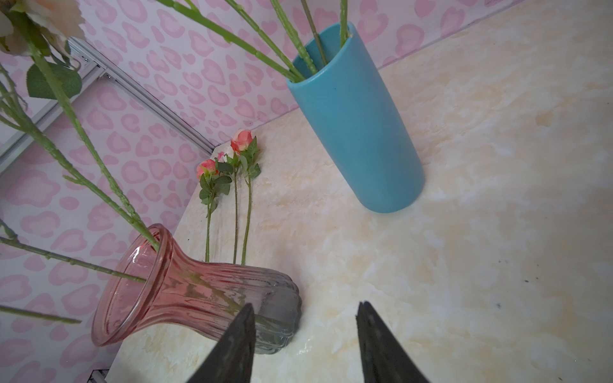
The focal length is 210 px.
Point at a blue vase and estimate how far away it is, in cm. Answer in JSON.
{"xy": [343, 99], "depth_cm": 18.2}
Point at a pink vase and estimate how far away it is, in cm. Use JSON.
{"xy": [194, 294], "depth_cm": 21.4}
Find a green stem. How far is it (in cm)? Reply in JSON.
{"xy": [290, 29], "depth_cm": 20.0}
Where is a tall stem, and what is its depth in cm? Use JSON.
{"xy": [247, 186], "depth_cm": 57.5}
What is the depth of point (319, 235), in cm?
36.4
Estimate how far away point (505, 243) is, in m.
0.22
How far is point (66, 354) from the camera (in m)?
0.55
